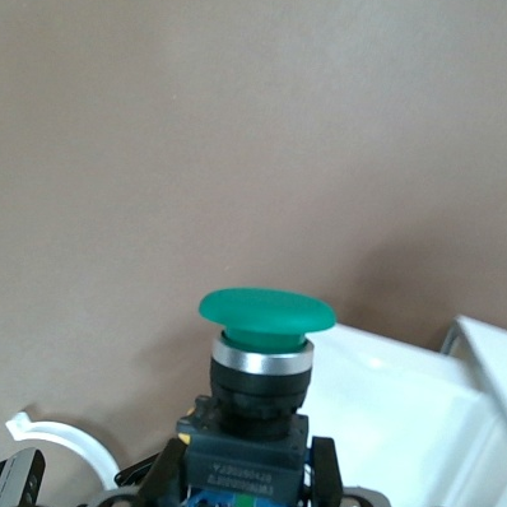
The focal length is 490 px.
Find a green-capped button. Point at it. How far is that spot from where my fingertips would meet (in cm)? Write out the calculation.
Where the fingertips would meet: at (252, 468), depth ≈ 16.4 cm
Green-capped button: at (263, 319), depth ≈ 13.6 cm
Ahead = object depth − fingertip depth = 13.6 − 16.4 = -2.8 cm
Right of the fingertips ≈ 0.5 cm
Down from the fingertips ≈ -5.1 cm
Straight-line distance = √(ahead² + right² + down²) = √((-2.8)² + 0.5² + (-5.1)²) = 5.8 cm
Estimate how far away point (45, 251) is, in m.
0.517
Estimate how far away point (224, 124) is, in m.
0.450
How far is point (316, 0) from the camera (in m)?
0.408
